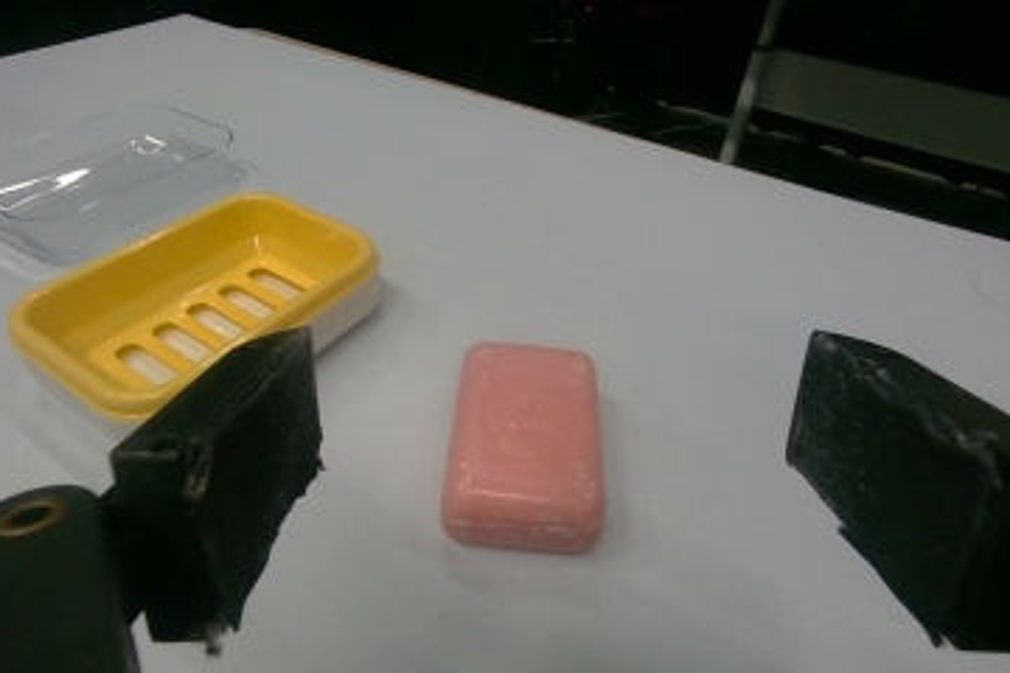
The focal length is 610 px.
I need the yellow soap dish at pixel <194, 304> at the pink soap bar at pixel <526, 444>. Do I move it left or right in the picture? right
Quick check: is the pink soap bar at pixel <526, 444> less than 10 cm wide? Yes
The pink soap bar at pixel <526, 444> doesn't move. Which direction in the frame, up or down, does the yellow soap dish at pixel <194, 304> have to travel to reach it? down
